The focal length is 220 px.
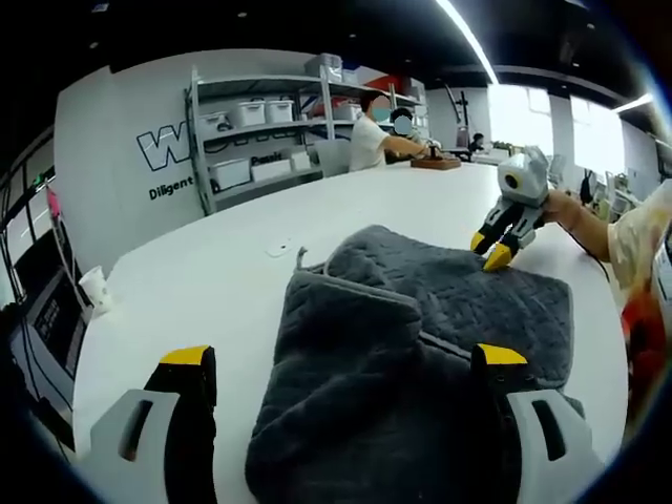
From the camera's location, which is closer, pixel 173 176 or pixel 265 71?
pixel 173 176

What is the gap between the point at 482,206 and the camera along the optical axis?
51.2cm

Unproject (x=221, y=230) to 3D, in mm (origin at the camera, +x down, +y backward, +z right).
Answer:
(-60, -584, -349)

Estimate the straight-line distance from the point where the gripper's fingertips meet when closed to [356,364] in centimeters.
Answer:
3.0

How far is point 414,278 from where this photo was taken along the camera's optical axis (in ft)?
0.847

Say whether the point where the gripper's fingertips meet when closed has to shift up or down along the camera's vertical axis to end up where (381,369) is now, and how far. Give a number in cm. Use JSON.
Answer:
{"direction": "down", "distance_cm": 2.3}

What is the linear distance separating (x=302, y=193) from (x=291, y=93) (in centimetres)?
257.6

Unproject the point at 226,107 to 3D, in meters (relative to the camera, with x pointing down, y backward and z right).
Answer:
(-1.669, -1.942, -1.327)

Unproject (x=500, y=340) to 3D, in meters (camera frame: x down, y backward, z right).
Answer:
(0.082, -0.151, 0.145)

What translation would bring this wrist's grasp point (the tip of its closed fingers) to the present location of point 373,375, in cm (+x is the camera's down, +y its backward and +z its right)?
(2.6, 0.4, 2.3)

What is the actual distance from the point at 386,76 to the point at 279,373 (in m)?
5.415

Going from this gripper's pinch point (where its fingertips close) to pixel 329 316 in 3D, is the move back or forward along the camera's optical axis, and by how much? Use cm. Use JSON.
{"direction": "forward", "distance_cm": 3.6}

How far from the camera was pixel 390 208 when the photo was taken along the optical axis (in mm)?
556

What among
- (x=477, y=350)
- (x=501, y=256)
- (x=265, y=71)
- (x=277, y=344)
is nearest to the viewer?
(x=477, y=350)

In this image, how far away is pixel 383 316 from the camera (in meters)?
0.144

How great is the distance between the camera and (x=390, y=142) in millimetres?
1453

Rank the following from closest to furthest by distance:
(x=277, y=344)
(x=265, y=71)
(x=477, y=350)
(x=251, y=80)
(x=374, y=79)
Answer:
1. (x=477, y=350)
2. (x=277, y=344)
3. (x=251, y=80)
4. (x=265, y=71)
5. (x=374, y=79)

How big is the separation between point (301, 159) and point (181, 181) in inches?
57.15

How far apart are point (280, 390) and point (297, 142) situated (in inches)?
124.21

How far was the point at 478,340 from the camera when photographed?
158 millimetres

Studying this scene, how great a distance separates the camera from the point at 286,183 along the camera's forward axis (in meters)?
2.759

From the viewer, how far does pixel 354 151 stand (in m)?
1.580

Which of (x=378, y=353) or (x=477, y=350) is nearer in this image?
(x=477, y=350)

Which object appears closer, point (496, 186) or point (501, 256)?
point (501, 256)

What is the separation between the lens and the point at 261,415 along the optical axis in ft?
0.370

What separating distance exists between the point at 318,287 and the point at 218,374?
0.135 metres

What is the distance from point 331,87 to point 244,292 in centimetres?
306.9
